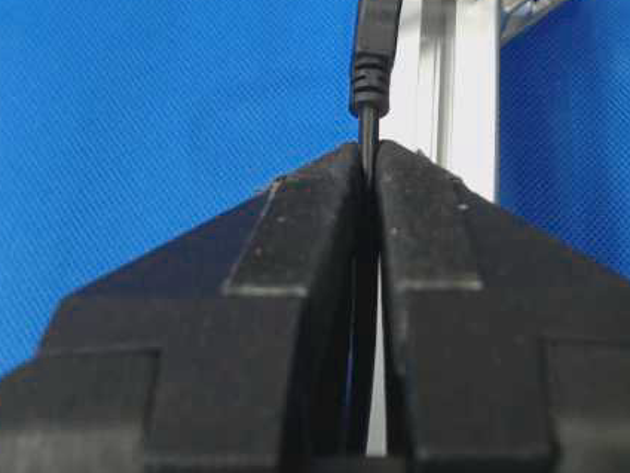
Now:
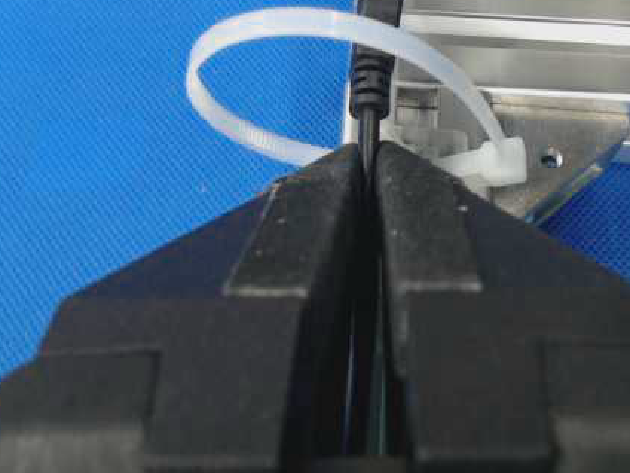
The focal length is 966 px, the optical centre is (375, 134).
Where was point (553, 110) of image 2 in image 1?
out of view
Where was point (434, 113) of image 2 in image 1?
out of view
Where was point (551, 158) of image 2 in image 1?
out of view
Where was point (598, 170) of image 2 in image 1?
out of view
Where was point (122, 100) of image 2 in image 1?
out of view
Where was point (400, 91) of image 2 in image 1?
out of view
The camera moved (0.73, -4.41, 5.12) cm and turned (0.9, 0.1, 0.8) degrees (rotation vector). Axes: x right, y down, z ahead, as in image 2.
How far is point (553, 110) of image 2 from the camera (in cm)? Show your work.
Same point in image 1: out of view, so can't triangulate
Depth ~ 18.9 cm
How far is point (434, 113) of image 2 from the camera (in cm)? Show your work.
Same point in image 1: out of view, so can't triangulate
Depth ~ 18.9 cm
